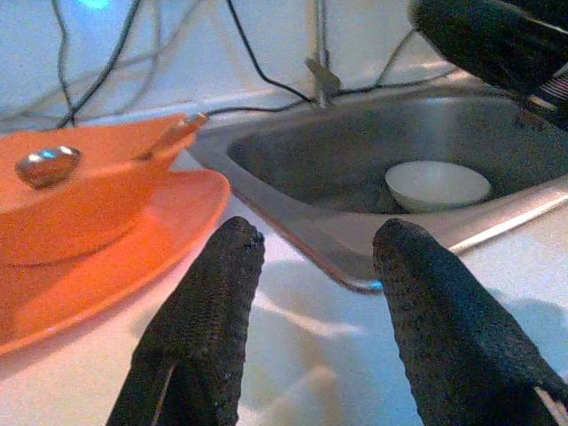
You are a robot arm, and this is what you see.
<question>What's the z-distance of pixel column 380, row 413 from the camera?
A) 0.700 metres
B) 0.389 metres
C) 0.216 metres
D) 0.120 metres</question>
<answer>D) 0.120 metres</answer>
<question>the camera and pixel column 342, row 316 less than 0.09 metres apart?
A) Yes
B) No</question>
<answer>B) No</answer>
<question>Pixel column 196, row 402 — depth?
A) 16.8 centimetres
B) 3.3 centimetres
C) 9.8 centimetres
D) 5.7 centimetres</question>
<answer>D) 5.7 centimetres</answer>
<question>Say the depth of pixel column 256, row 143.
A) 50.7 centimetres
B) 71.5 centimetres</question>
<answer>A) 50.7 centimetres</answer>
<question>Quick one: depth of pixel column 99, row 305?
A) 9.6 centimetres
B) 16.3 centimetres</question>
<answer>B) 16.3 centimetres</answer>
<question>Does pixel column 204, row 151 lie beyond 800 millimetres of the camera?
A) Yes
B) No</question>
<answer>B) No</answer>
